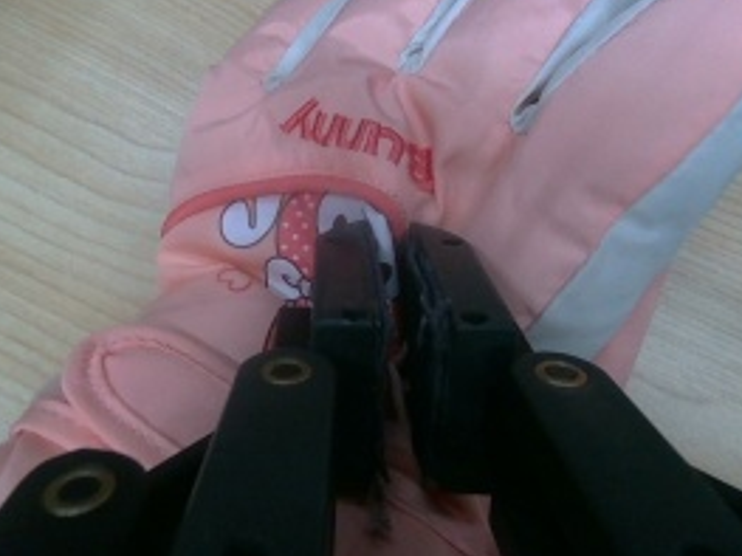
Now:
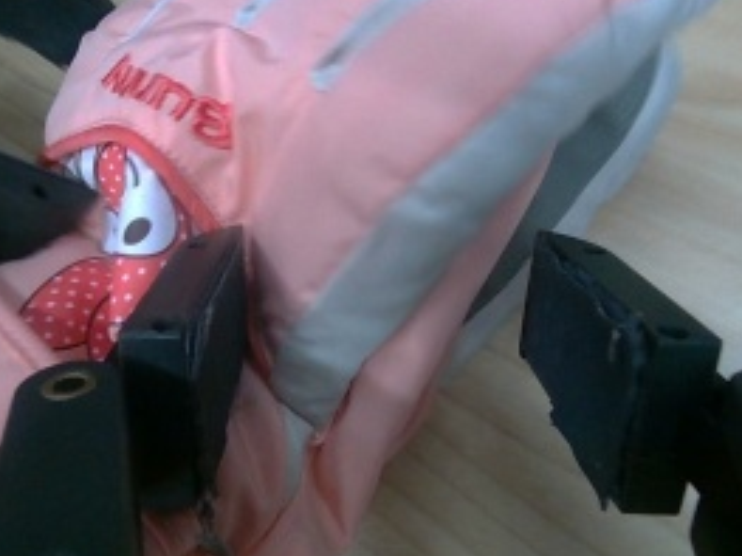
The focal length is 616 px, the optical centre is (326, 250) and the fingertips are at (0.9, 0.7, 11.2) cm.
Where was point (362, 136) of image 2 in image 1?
[572, 170]
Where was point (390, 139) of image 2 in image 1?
[602, 170]
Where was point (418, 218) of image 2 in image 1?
[638, 239]
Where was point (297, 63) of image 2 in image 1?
[493, 106]
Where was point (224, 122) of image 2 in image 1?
[425, 165]
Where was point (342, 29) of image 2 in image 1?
[535, 73]
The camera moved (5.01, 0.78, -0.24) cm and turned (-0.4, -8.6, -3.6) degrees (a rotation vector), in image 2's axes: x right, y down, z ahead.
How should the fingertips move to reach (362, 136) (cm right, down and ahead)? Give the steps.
In image 1: (572, 170)
Lens distortion: small
Corrected for the turn = (572, 170) rotated by (0.4, 8.6, 3.6) degrees = (692, 179)
Disparity in x = 692 - 362 = 330 px
Pixels from centre = 692 - 326 = 366 px
Depth = (focal length × move right - pixels from centre × move ahead) / disparity = (616 × 5.01 - 366 × (-0.24)) / 330 = (3086.16 - (-87.84)) / 330 = 3174 / 330 = 9.6 cm
Right of the camera = (x - centre x) × depth / focal length = (362 - 326) × 9.6 / 616 = 0.6 cm
Down from the camera = (y - centre y) × depth / focal length = (136 - 250) × 9.6 / 616 = -1.8 cm
Offset = (right, down, depth) - fingertips = (0.6, -1.8, 9.6) - (0.9, 0.7, 11.2) = (-0.3, -2.5, -1.6) cm
Between the fingers? no
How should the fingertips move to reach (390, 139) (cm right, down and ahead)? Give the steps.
In image 1: (602, 170)
Lens distortion: small
Corrected for the turn = (602, 170) rotated by (0.4, 8.6, 3.6) degrees = (727, 181)
Disparity in x = 727 - 390 = 337 px
Pixels from centre = 727 - 326 = 401 px
Depth = (focal length × move right - pixels from centre × move ahead) / disparity = (616 × 5.01 - 401 × (-0.24)) / 337 = (3086.16 - (-96.24)) / 337 = 3182.4 / 337 = 9.4 cm
Right of the camera = (x - centre x) × depth / focal length = (390 - 326) × 9.4 / 616 = 1.0 cm
Down from the camera = (y - centre y) × depth / focal length = (139 - 250) × 9.4 / 616 = -1.7 cm
Offset = (right, down, depth) - fingertips = (1.0, -1.7, 9.4) - (0.9, 0.7, 11.2) = (0.1, -2.4, -1.8) cm
Between the fingers? no
